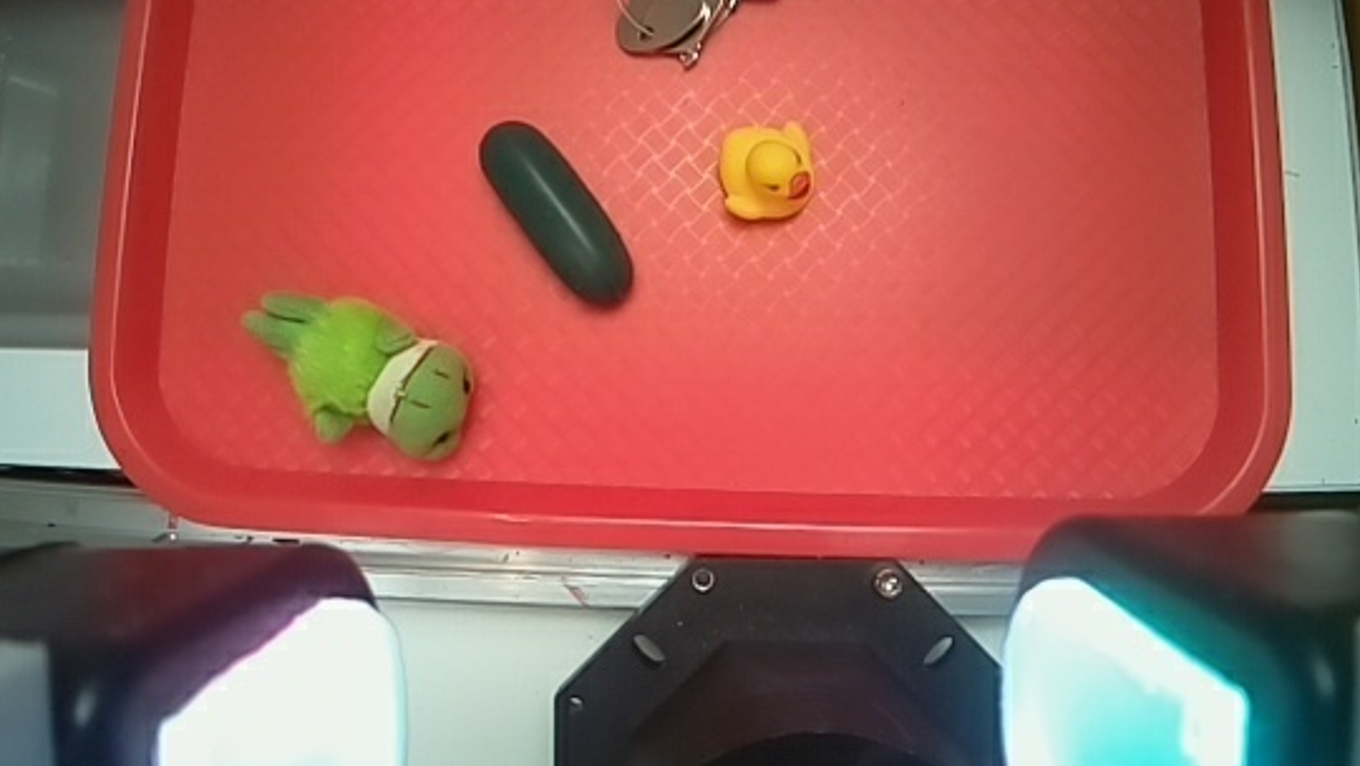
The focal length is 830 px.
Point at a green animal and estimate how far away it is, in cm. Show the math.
Pixel: (361, 369)
Edges: (286, 361), (473, 393)
Span in pixels = √((473 - 286)² + (393 - 361)²) = 190 px
Actual span ≈ 6.1 cm
Distance = focal length × actual span / span in pixels = 830 × 6.1 / 190 = 26.6 cm
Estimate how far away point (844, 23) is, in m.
0.303
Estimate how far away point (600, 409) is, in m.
0.293
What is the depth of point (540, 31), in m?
0.307
